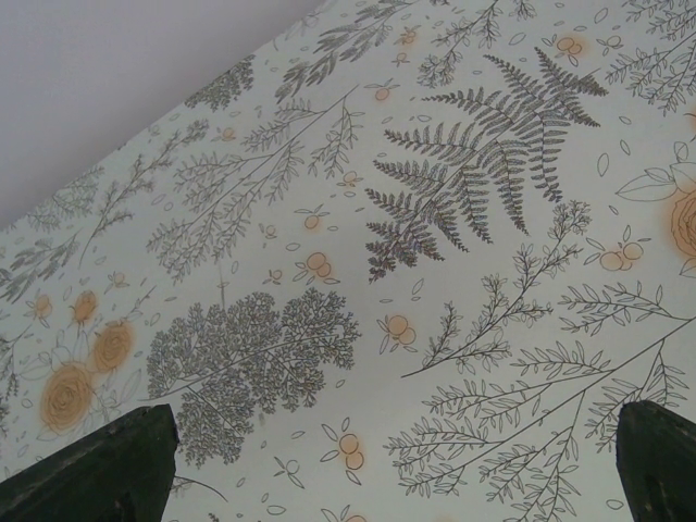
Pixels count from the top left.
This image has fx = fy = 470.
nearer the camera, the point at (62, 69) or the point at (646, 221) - the point at (646, 221)
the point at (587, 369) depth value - 8 in
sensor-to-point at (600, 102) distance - 9 in
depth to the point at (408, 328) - 9 in
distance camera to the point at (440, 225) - 10 in
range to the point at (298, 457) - 9 in
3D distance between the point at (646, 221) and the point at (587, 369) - 3 in
